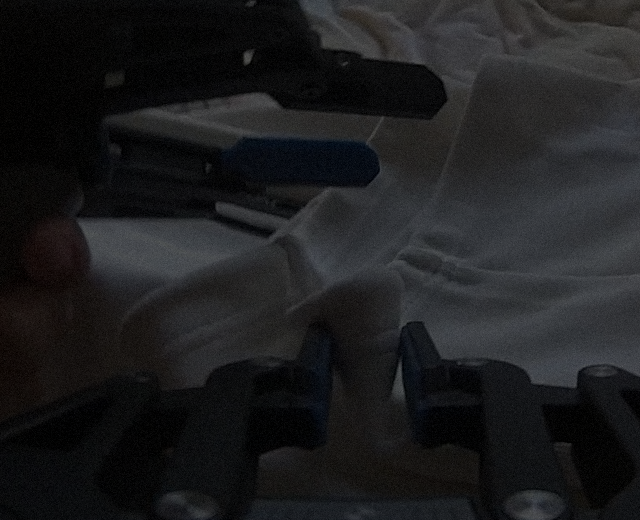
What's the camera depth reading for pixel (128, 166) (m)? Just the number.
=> 0.186
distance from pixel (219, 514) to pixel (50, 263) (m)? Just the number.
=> 0.107
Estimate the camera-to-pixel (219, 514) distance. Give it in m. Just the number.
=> 0.059
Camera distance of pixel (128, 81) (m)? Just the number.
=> 0.147
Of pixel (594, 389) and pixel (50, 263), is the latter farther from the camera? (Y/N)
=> Y.
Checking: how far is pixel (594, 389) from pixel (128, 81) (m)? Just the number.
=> 0.131
